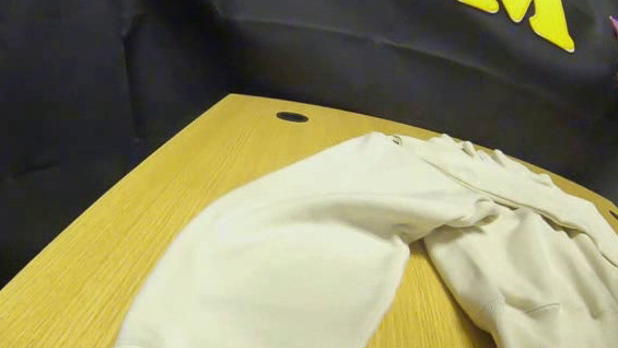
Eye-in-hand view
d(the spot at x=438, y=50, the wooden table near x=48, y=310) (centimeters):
76.4
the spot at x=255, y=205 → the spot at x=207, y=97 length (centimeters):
54.1
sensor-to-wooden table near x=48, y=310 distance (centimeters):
12.4
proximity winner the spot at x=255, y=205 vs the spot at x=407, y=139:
spot at x=255, y=205
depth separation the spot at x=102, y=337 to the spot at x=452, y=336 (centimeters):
5.7
